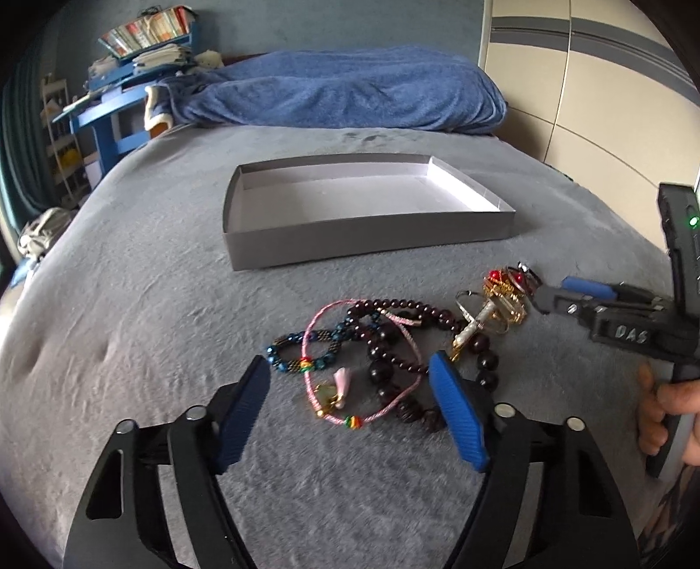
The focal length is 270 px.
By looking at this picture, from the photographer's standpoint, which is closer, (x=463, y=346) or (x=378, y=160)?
(x=463, y=346)

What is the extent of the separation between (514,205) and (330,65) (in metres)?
0.96

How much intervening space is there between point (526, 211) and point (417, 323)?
1.112 ft

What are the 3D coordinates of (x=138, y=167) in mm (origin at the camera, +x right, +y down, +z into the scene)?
(-456, -256, 408)

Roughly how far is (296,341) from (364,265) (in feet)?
0.29

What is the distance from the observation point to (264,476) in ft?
0.33

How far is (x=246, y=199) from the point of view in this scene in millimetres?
304

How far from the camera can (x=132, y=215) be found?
27.8 centimetres

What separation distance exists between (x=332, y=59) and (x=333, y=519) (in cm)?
128.4

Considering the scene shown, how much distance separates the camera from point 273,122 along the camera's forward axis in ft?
2.53

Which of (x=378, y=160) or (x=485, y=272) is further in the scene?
(x=378, y=160)

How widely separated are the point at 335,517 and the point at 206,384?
0.333ft

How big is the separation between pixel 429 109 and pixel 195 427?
1.04 m

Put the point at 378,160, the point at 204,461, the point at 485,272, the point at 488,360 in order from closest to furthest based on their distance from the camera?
the point at 204,461 < the point at 488,360 < the point at 485,272 < the point at 378,160

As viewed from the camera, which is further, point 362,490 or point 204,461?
point 362,490

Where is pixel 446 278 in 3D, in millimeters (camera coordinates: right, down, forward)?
(80, -5, 216)

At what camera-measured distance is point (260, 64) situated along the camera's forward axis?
32.82 inches

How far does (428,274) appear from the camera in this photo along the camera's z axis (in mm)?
218

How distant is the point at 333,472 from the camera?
0.11m

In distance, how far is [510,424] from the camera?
0.06m

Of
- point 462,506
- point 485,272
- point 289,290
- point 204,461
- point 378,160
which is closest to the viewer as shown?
point 204,461

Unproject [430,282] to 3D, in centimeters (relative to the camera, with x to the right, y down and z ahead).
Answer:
(6.5, -0.2, 21.0)

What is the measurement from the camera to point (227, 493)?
0.294ft
